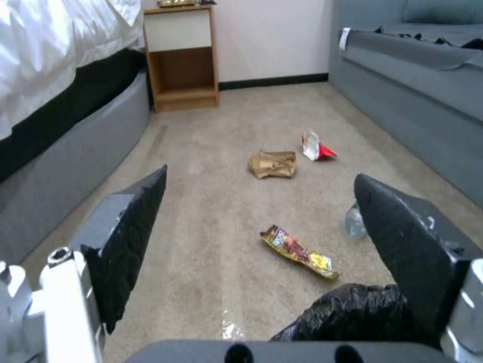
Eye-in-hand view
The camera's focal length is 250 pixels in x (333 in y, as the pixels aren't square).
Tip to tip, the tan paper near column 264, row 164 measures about 17.5 cm.
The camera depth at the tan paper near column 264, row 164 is 92.4 cm.
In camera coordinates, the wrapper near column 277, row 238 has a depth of 66.9 cm.
